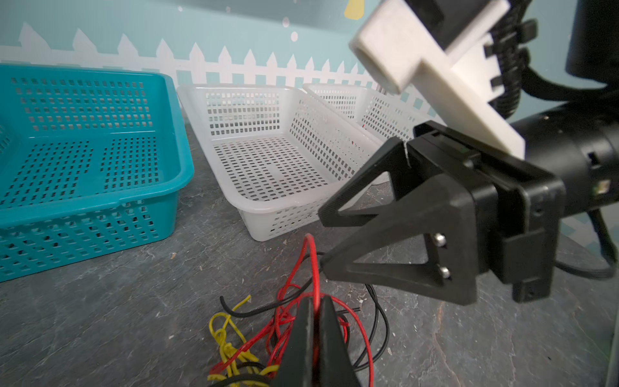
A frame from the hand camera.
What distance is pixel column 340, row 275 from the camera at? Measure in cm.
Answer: 12.8
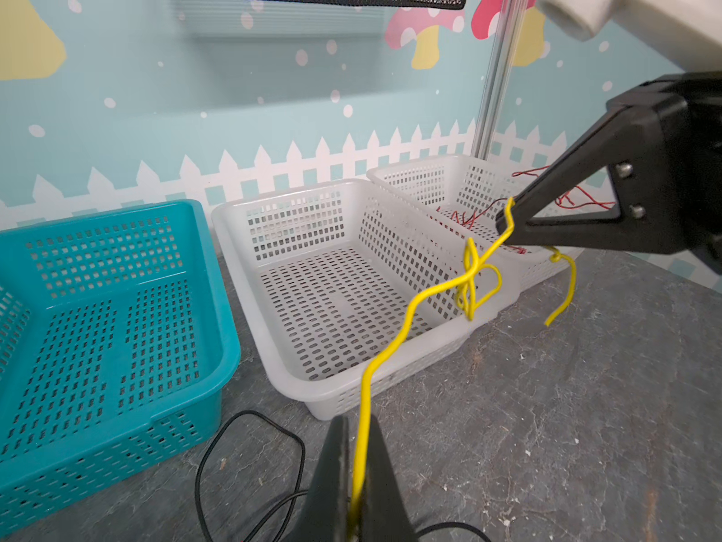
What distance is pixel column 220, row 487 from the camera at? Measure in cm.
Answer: 25.9
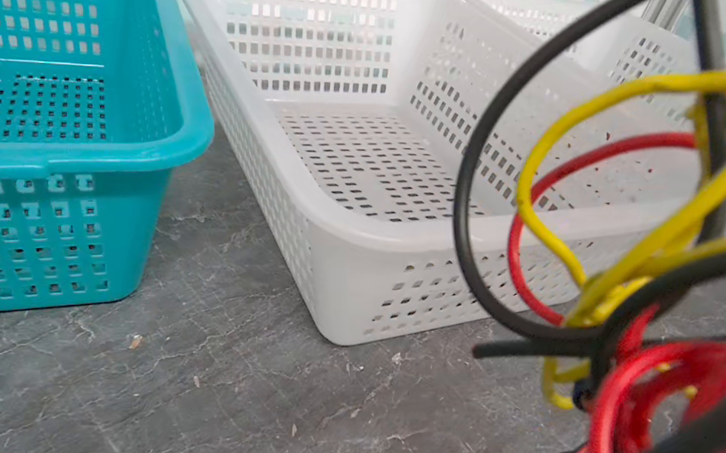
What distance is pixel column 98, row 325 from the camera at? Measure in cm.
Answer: 25.5
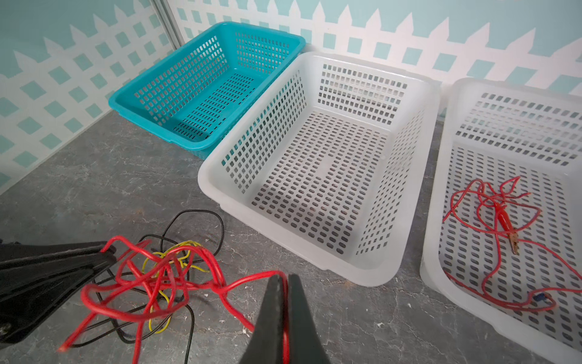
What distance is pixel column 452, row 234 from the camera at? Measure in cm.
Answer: 30.5
